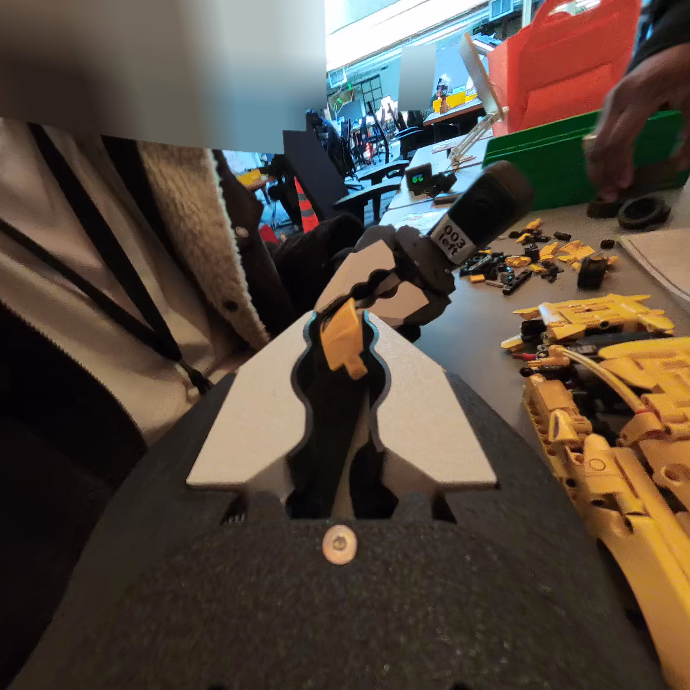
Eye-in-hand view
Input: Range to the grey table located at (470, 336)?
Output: Approx. 307 millimetres.
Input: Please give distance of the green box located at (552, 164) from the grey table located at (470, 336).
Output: Approx. 377 millimetres.
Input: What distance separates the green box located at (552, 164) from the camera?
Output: Approx. 463 millimetres.
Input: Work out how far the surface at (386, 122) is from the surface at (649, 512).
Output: Approx. 5497 millimetres.
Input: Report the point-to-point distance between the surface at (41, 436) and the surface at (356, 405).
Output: Approx. 210 millimetres.
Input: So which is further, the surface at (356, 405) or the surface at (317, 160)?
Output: The surface at (317, 160).
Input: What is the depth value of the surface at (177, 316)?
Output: Approx. 282 millimetres.
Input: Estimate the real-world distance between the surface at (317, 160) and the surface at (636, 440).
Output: Approx. 1408 millimetres.
